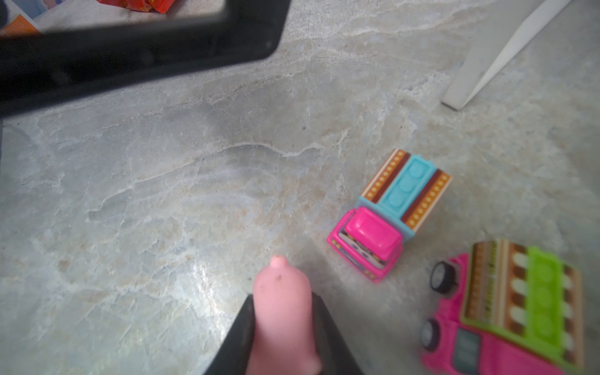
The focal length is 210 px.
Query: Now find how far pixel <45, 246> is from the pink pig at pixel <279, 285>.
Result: about 176 mm
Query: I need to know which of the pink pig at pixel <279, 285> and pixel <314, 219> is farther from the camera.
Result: pixel <314, 219>
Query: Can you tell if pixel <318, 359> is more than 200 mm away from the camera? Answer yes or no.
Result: no
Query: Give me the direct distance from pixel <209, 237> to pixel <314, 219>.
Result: about 64 mm
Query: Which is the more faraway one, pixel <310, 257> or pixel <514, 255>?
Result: pixel <310, 257>
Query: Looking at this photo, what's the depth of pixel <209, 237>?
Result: about 128 mm
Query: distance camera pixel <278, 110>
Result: about 156 mm
